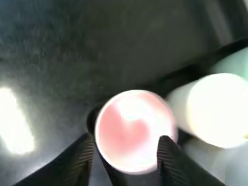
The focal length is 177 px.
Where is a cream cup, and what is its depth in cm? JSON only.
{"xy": [216, 109], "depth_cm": 20.8}
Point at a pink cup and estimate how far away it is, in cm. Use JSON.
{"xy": [134, 130], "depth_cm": 18.2}
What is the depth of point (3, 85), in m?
0.223
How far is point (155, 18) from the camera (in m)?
0.284
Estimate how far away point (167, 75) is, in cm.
27.7
